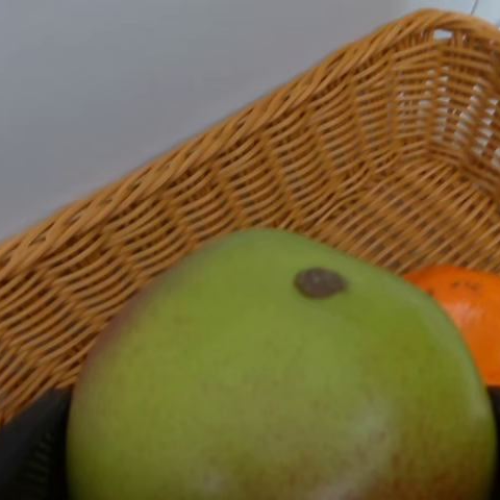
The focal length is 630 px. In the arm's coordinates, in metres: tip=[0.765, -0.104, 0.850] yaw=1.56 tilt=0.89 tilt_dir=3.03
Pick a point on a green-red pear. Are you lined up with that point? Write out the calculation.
Green-red pear: pixel (280, 386)
Where the gripper would land if it went straight down: (278, 408)
Offset right in the picture ~ -0.006 m
Offset up in the picture ~ -0.007 m (measured in the arm's xy plane; from this camera angle, the point appears above the landing spot)
Picture right, in the arm's axes = (cos(yaw), sin(yaw)) = (cos(1.56), sin(1.56)) = (0.011, 1.000)
Picture up, in the arm's axes = (-sin(yaw), cos(yaw)) = (-1.000, 0.011)
Move = offset right * picture right + offset up * picture up = -0.006 * (0.011, 1.000) + (-0.007) * (-1.000, 0.011) = (0.007, -0.006) m
Target = tip + move = (0.765, -0.104) + (0.007, -0.006) = (0.772, -0.110) m
Distance to move = sqrt(0.007**2 + (-0.006)**2) = 0.009 m
Lined up (within 0.02 m)? 0.009 < 0.02, so yes
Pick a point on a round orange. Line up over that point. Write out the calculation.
Round orange: pixel (499, 328)
Where the gripper would land if it went straight down: (278, 408)
Offset right in the picture ~ 0.079 m
Offset up in the picture ~ 0.040 m
Picture right, in the arm's axes = (cos(yaw), sin(yaw)) = (cos(1.56), sin(1.56)) = (0.011, 1.000)
Picture up, in the arm's axes = (-sin(yaw), cos(yaw)) = (-1.000, 0.011)
Move = offset right * picture right + offset up * picture up = 0.079 * (0.011, 1.000) + 0.040 * (-1.000, 0.011) = (-0.039, 0.079) m
Target = tip + move = (0.765, -0.104) + (-0.039, 0.079) = (0.726, -0.025) m
Distance to move = sqrt((-0.039)**2 + 0.079**2) = 0.088 m
Already lined up (within 0.02 m)? 0.088 >= 0.02, so no
